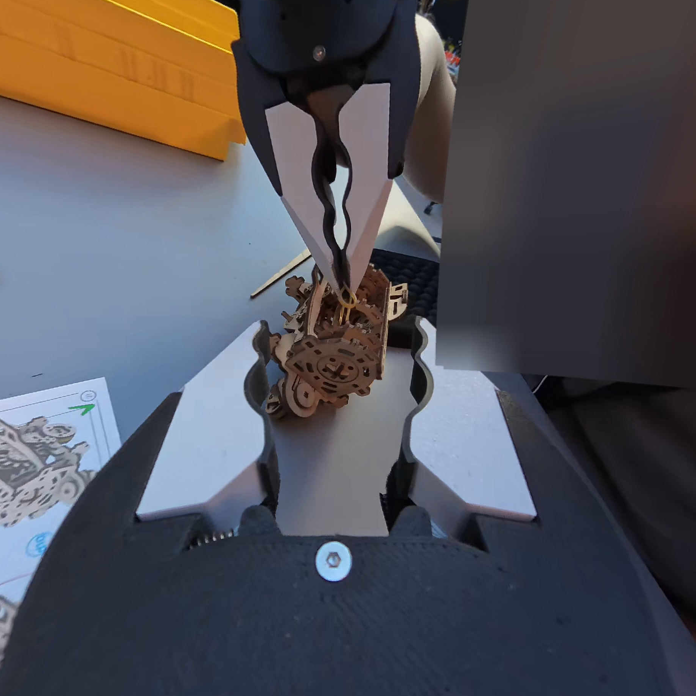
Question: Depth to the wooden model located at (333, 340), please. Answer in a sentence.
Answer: The wooden model located at (333, 340) sits 0.157 metres from the camera.

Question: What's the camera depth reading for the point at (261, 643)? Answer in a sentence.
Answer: The range from the camera to the point at (261, 643) is 0.042 metres.

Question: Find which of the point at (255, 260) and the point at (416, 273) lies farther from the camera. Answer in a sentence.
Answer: Given the point at (255, 260) and the point at (416, 273), the farther one from the lens is the point at (416, 273).

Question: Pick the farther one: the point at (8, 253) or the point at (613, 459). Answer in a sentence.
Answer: Of the point at (8, 253) and the point at (613, 459), the one farther from the camera is the point at (613, 459).

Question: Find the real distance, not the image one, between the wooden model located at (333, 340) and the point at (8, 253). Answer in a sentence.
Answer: The 3D distance between the wooden model located at (333, 340) and the point at (8, 253) comes to 0.218 metres.

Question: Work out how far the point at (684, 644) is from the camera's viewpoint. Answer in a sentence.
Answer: From the lens, the point at (684, 644) is about 0.210 metres away.

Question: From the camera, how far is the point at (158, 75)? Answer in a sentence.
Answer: In this image, the depth of the point at (158, 75) is roughly 0.283 metres.

